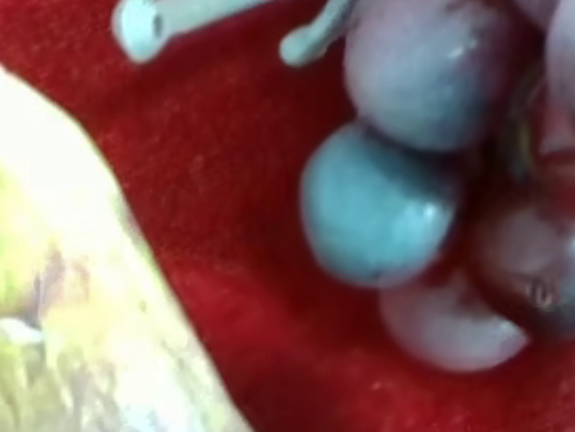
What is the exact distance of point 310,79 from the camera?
0.527 feet

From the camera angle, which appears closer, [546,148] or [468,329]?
[546,148]

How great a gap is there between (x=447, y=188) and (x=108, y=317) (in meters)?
0.037

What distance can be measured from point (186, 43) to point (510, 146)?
0.159 ft

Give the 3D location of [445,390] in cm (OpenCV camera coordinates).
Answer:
(2.0, 2.2, 16.4)

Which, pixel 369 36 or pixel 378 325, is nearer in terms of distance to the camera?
pixel 369 36

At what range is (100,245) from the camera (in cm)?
12.9

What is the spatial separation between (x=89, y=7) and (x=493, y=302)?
60 millimetres

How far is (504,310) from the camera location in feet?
0.443

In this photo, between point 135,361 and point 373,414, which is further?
point 373,414

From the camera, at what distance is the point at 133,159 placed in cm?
15.6

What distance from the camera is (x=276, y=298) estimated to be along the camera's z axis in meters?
0.159

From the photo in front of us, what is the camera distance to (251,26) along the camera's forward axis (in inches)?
6.25

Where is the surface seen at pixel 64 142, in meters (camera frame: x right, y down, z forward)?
(-0.023, -0.008, 0.133)

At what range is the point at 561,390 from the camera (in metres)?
0.167

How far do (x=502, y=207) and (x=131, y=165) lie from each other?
1.86 inches

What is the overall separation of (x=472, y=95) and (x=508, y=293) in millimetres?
22

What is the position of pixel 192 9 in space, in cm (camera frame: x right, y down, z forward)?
(-0.9, -1.9, 12.0)

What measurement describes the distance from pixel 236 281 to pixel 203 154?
0.016m

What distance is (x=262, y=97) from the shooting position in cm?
15.9

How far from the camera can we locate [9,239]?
12.6cm
